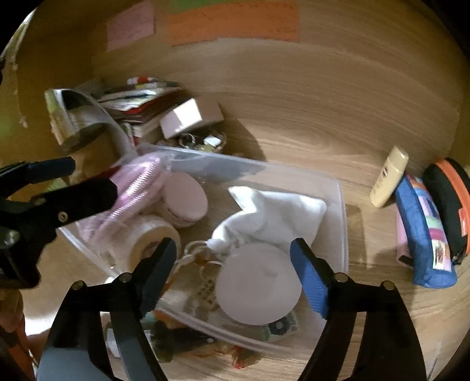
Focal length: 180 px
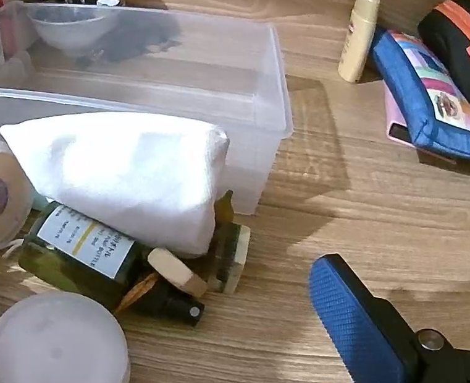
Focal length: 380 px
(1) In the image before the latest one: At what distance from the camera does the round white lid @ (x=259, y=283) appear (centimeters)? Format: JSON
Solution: {"result_cm": 11.7}
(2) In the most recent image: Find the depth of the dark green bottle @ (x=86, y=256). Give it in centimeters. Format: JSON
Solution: {"result_cm": 16.2}
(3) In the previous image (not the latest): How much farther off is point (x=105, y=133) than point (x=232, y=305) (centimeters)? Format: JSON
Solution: {"result_cm": 9.7}
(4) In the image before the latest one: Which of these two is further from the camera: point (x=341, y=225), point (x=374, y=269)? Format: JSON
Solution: {"result": "point (x=374, y=269)"}
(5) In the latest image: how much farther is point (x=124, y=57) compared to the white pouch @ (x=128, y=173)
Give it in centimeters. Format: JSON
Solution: {"result_cm": 17.2}
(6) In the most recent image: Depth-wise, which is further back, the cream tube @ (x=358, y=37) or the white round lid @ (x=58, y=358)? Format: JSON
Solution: {"result": "cream tube"}
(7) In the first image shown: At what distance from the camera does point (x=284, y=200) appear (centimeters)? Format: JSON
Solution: {"result_cm": 16.9}
